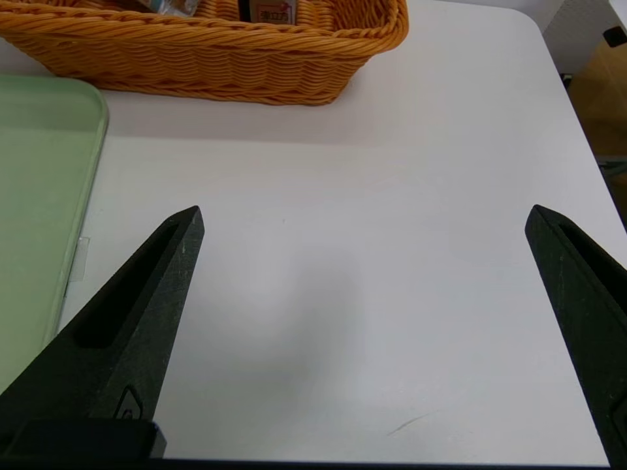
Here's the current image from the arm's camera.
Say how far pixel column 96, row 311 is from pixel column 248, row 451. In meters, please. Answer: Straight line: 0.17 m.
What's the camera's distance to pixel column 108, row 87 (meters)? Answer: About 0.34 m.
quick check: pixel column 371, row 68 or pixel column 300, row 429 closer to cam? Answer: Closer: pixel column 300, row 429
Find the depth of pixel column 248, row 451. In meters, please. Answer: Somewhere near 0.23 m.
